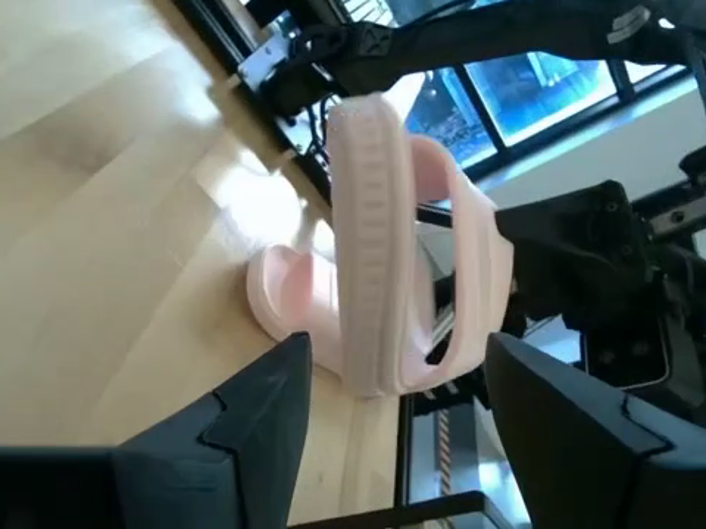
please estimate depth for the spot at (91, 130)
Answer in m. 0.354 m
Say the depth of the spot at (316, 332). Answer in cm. 43.3 cm
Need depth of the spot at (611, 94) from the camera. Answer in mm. 3175 mm
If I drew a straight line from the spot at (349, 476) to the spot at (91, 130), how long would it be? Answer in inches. 14.9 in
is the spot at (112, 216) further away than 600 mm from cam no
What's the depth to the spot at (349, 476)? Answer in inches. 18.1 in
